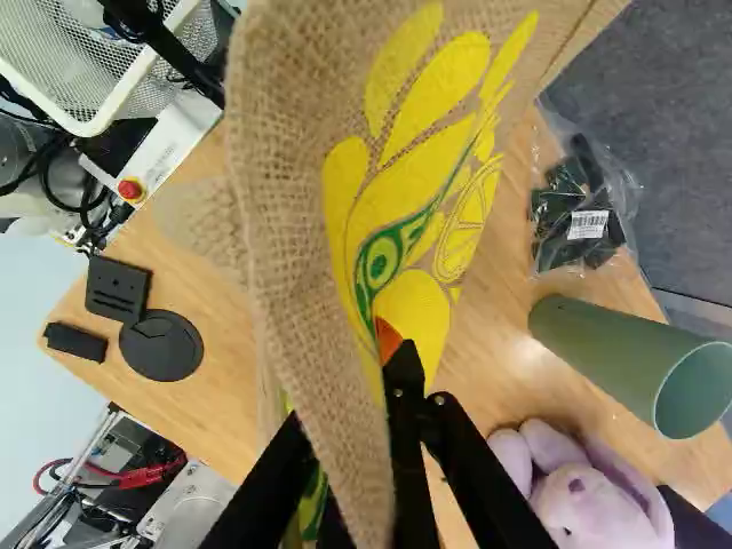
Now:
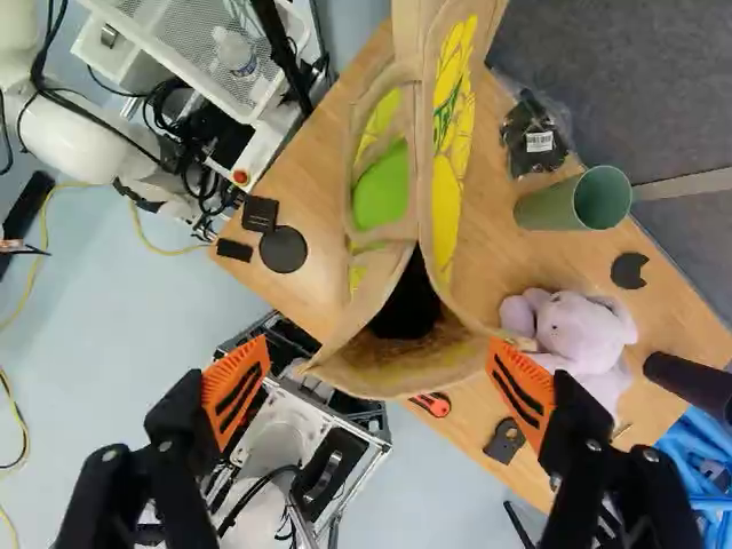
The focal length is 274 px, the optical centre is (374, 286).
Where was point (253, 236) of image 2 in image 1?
[107, 322]
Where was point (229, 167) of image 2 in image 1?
[114, 173]
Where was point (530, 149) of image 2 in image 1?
[571, 235]
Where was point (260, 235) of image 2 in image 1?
[119, 321]
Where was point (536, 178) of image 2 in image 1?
[570, 275]
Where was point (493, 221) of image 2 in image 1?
[497, 327]
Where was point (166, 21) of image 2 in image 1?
out of view
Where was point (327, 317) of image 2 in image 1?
[233, 444]
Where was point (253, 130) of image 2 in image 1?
[155, 120]
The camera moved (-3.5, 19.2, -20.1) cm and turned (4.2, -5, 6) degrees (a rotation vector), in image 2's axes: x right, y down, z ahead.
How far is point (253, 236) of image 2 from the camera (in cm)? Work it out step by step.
Same point in image 1: (107, 322)
Lens distortion: small
With the camera's turn undone = (107, 322) rotated by (-4.2, 5, -6) degrees = (152, 364)
Shift in y = 364 - 236 = 128 px
Pixels from centre = 364 - 286 = 78 px
Depth = (focal length · move down - pixels from centre · move ahead) / shift = (274 · 19.2 - 78 · (-20.1)) / 128 = (5260.8 - (-1567.8)) / 128 = 6828.6 / 128 = 53.3 cm
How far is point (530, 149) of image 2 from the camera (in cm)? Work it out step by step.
Same point in image 1: (571, 235)
Lens distortion: small
With the camera's turn undone = (571, 235) rotated by (-4.2, 5, -6) degrees = (601, 230)
Shift in y = 230 - 149 = 81 px
Pixels from centre = 230 - 286 = -56 px
Depth = (focal length · move down - pixels from centre · move ahead) / shift = (274 · 19.2 - (-56) · (-20.1)) / 81 = (5260.8 - 1125.6) / 81 = 4135.2 / 81 = 51.1 cm
